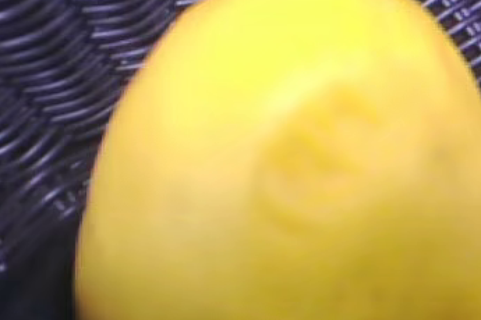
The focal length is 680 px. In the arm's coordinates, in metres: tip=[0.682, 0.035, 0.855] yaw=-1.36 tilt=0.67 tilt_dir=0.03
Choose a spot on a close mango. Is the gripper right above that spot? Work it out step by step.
Close mango: pixel (301, 227)
Spot straight below the gripper: (300, 259)
Gap right in the image ≈ -0.005 m
Gap up in the image ≈ 0.003 m
Image right, in the arm's axes = (cos(yaw), sin(yaw)) = (cos(-1.36), sin(-1.36)) = (0.209, -0.978)
Image up, in the arm's axes = (-sin(yaw), cos(yaw)) = (0.978, 0.209)
Move = gap right · image right + gap up · image up = -0.005 · (0.209, -0.978) + 0.003 · (0.978, 0.209) = (0.002, 0.006) m
New position = tip + move = (0.682, 0.035) + (0.002, 0.006) = (0.684, 0.041) m
Length of the move = √(0.002² + 0.006²) = 0.006 m
Lined up (within 0.02 m)? 0.006 < 0.02, so yes
